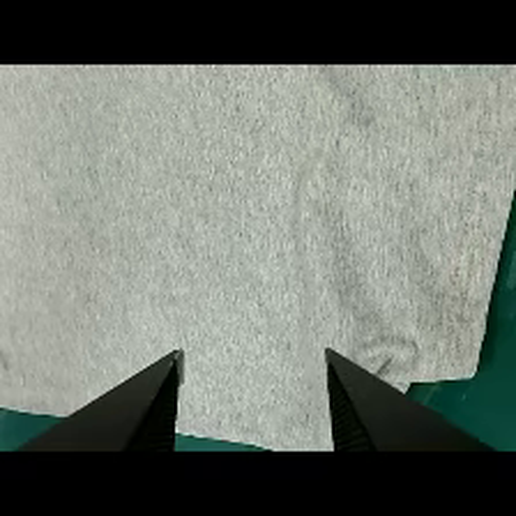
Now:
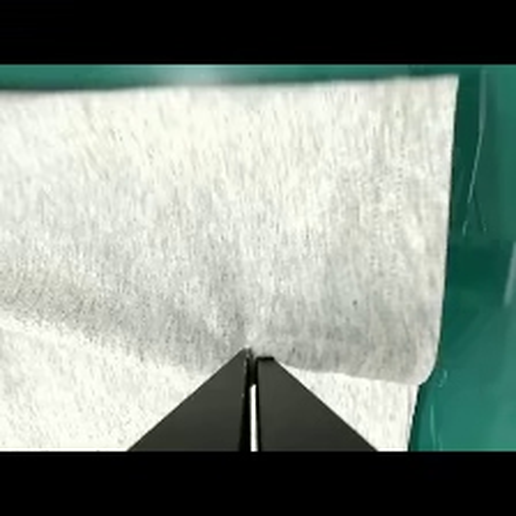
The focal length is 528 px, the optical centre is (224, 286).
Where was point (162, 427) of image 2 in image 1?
on the gripper
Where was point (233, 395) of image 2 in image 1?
on the gripper
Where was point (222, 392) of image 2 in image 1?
on the gripper
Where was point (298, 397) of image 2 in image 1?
on the gripper
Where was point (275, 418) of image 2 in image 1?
on the gripper
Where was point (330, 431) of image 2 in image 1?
on the gripper
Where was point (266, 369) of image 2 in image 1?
on the gripper
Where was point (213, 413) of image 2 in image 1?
on the gripper
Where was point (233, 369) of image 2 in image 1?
on the gripper
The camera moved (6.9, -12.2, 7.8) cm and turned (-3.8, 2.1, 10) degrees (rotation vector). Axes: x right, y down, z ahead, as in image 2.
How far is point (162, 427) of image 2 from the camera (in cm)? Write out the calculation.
In image 1: it moves with the camera, so can't triangulate
Depth by eye: about 11.3 cm
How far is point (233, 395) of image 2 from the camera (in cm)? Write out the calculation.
In image 1: it moves with the camera, so can't triangulate
Depth by eye: about 13.2 cm
